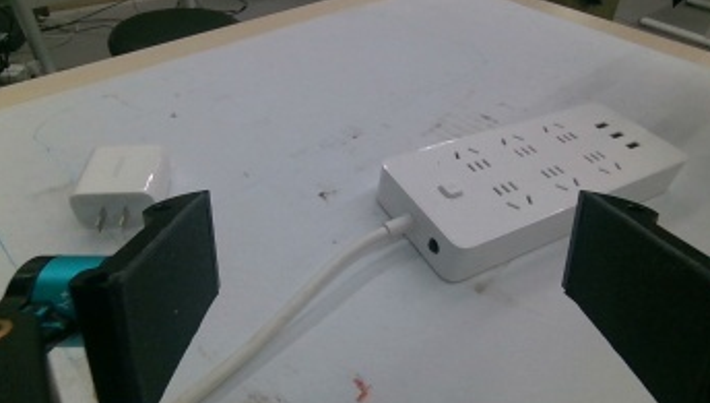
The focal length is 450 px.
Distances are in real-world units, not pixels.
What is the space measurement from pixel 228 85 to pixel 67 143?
0.462 ft

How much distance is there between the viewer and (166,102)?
1.254 ft

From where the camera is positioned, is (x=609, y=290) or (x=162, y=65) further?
(x=162, y=65)

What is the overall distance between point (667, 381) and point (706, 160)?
1.297 ft

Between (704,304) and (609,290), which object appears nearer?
(704,304)

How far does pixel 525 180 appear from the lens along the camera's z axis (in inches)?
11.30

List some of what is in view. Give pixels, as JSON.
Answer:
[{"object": "white cord", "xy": [316, 292]}]

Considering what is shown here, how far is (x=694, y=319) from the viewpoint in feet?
0.224

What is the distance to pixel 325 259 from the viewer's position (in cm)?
26.4

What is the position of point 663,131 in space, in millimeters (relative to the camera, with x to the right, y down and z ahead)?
(281, -64, 408)

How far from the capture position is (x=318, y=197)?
30.4cm

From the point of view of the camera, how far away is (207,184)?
0.306 m

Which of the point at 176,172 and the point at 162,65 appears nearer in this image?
the point at 176,172

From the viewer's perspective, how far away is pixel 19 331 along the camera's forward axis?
0.199 feet

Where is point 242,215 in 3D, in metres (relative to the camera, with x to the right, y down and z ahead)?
(-0.072, 0.009, 0.285)

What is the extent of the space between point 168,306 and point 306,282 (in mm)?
173

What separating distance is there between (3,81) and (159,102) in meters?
1.712

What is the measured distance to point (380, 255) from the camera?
26.9cm
